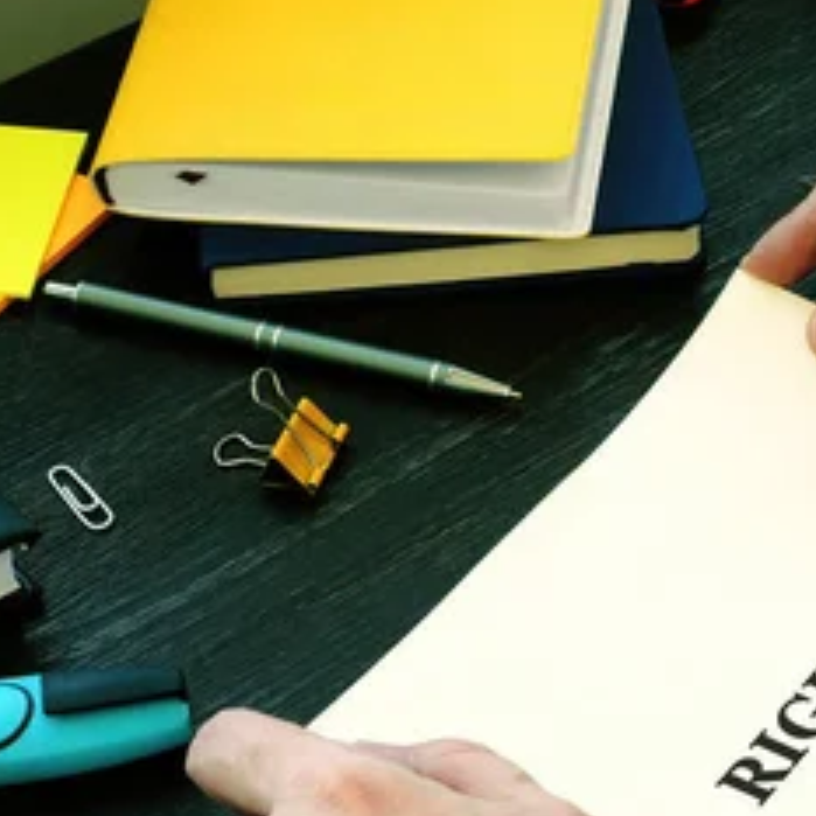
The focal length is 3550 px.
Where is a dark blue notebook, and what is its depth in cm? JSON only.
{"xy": [429, 260], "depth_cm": 98.3}
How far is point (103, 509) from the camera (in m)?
0.94
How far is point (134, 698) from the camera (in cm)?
87.4
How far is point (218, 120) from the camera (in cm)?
96.8
